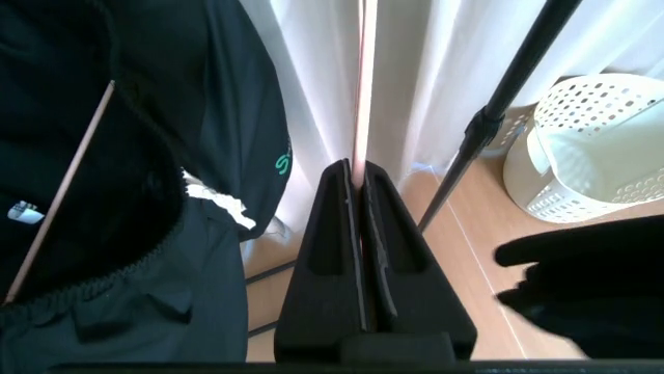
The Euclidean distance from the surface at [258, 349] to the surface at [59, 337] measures 104.1cm.
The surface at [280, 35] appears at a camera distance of 43.5cm.
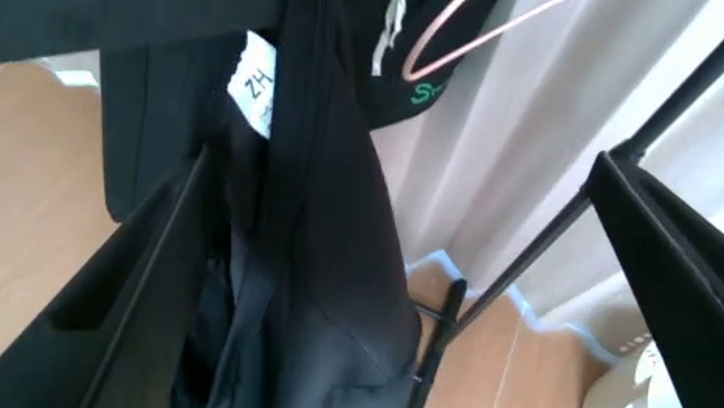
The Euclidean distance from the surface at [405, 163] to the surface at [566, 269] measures 42.8cm.
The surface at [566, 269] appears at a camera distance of 111.0cm.
